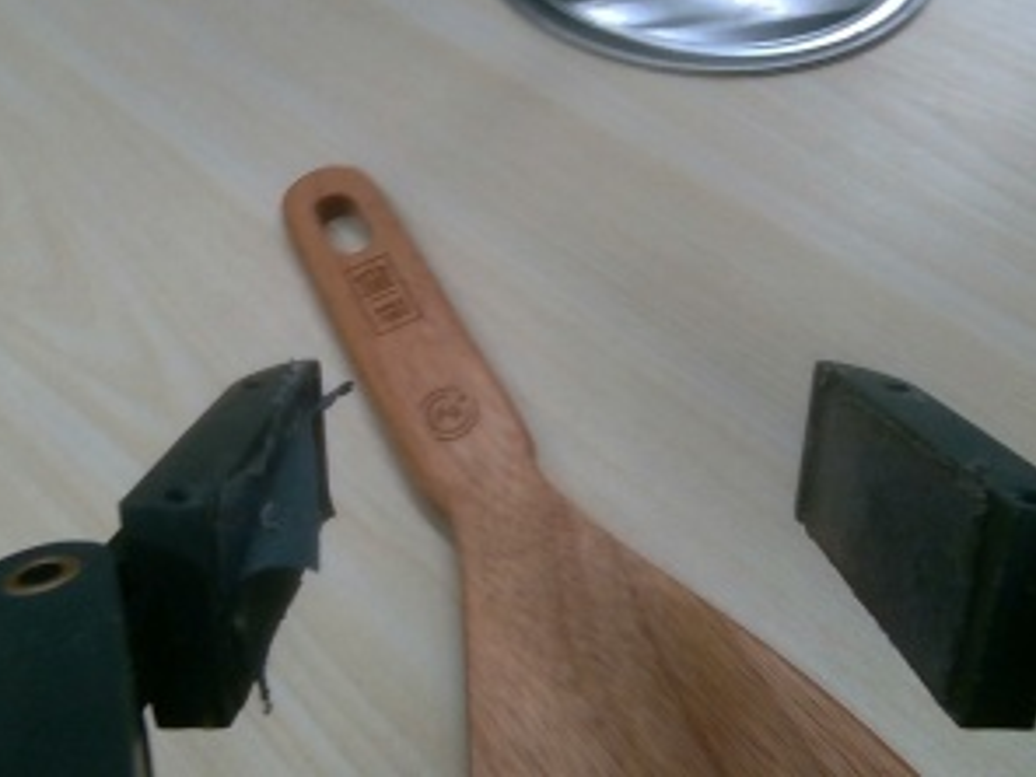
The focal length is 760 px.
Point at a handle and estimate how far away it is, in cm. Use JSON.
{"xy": [453, 421], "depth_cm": 14.8}
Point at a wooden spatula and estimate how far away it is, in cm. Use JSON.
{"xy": [624, 684], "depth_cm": 12.4}
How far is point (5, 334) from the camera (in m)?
0.177
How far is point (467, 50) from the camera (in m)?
0.224
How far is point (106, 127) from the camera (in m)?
0.212
